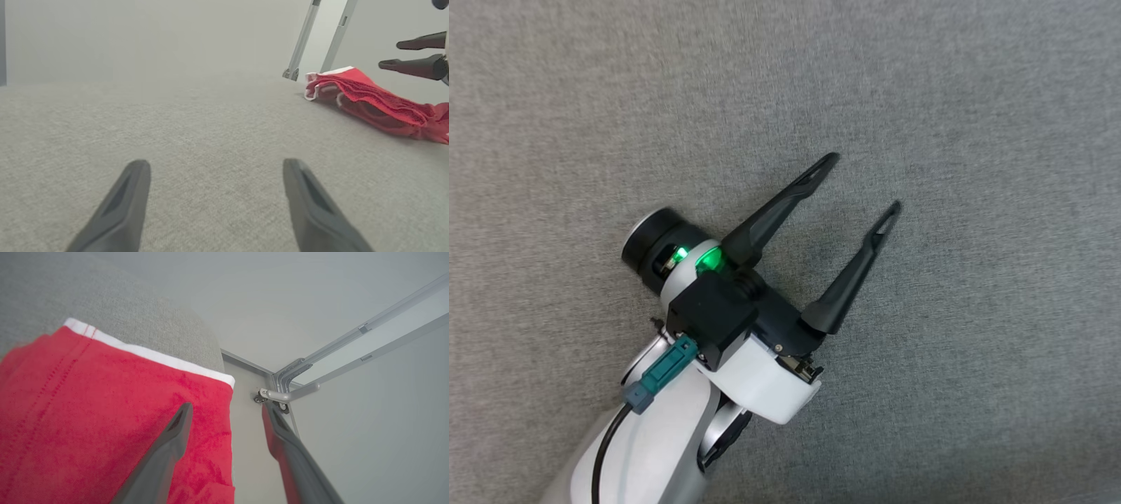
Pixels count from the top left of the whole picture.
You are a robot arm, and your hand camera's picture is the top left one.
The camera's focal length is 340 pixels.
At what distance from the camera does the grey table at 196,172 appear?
Close to 0.196 metres.
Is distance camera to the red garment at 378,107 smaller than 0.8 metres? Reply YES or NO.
YES
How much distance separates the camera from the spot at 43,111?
I'd say 0.229 metres.
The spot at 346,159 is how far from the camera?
Maybe 0.271 metres.
